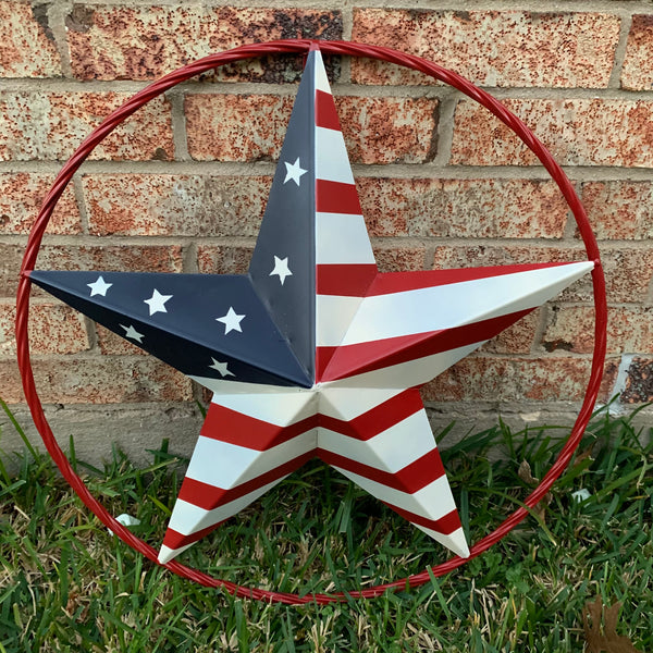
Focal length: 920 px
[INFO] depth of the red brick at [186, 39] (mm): 715
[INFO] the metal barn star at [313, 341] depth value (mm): 678
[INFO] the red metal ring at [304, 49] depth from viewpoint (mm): 690
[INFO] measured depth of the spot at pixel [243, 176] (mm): 759
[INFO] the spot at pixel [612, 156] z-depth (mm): 761
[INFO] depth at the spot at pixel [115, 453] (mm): 858
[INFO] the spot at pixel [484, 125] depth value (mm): 746
